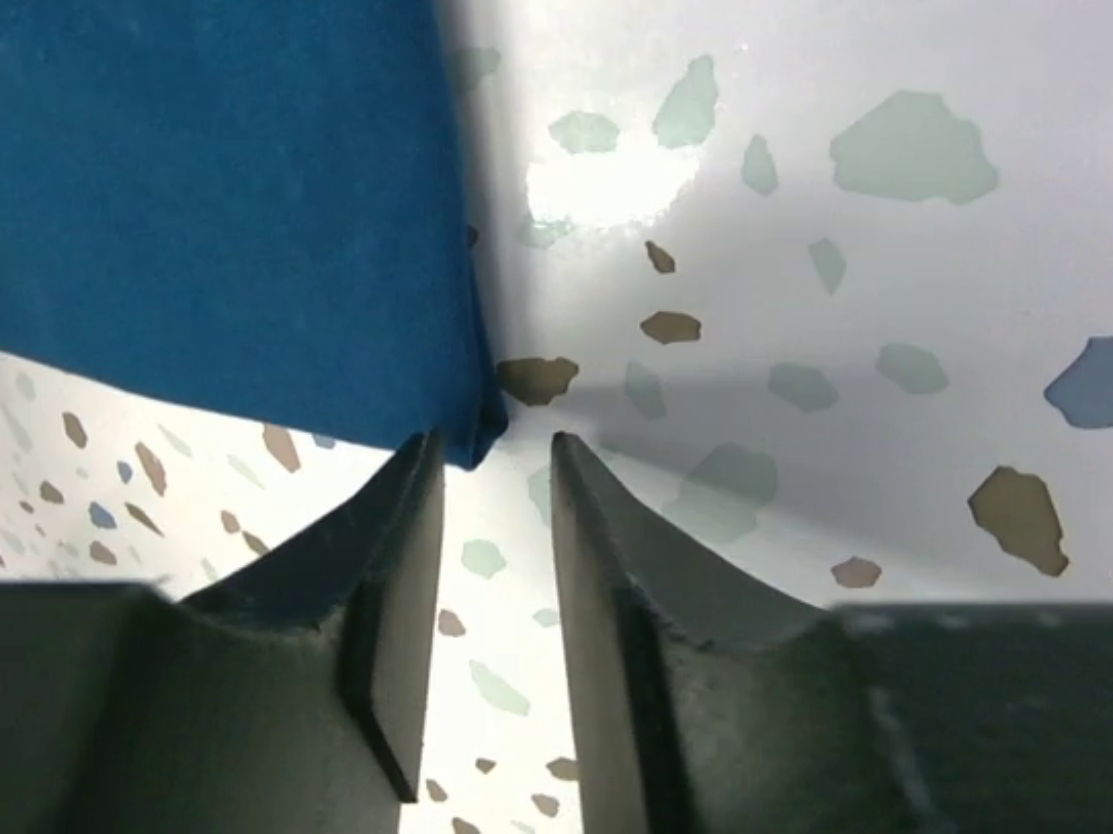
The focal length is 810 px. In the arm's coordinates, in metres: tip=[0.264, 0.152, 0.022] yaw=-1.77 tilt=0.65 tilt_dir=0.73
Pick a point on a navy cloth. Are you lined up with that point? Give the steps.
Navy cloth: at (138, 80)
Going straight down, the gripper lands at: (532, 416)
Offset right in the picture ≈ -0.087 m
Offset up in the picture ≈ 0.058 m
Picture right, in the arm's axes = (cos(yaw), sin(yaw)) = (cos(-1.77), sin(-1.77)) = (-0.198, -0.980)
Picture up, in the arm's axes = (-sin(yaw), cos(yaw)) = (0.980, -0.198)
Move = offset right · picture right + offset up · picture up = -0.087 · (-0.198, -0.980) + 0.058 · (0.980, -0.198) = (0.074, 0.074) m
Target = tip + move = (0.264, 0.152) + (0.074, 0.074) = (0.338, 0.226) m
Distance to move = √(0.074² + 0.074²) = 0.105 m
Lined up (within 0.02 m)? 0.105 ≥ 0.02, so no
